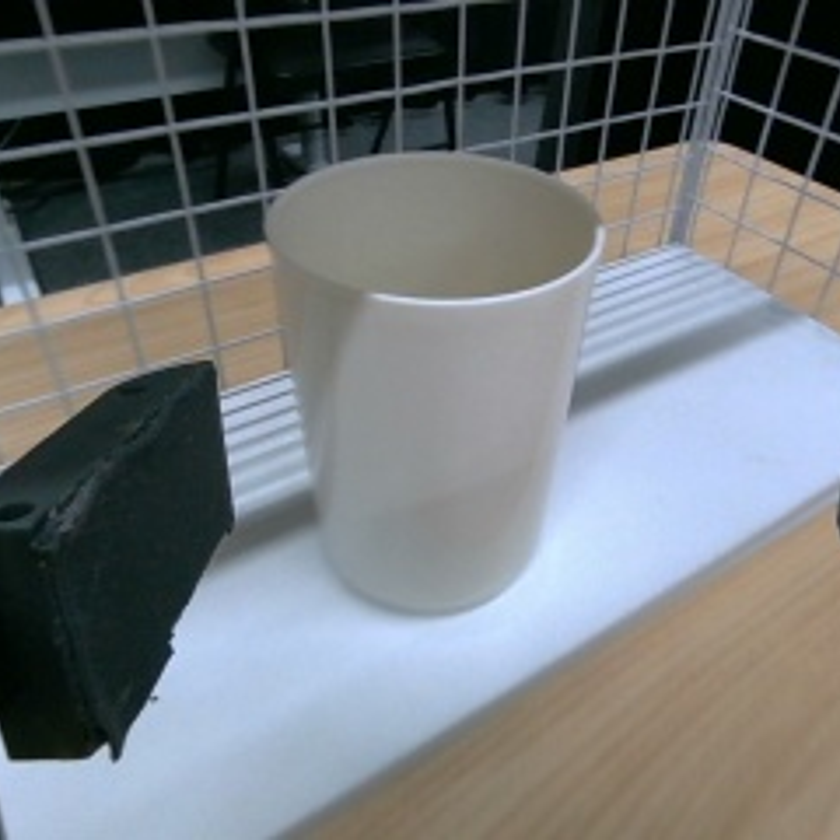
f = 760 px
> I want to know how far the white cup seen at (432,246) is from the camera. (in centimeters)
20.7cm
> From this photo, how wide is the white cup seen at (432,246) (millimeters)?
63mm
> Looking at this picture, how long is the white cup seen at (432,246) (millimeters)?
119mm
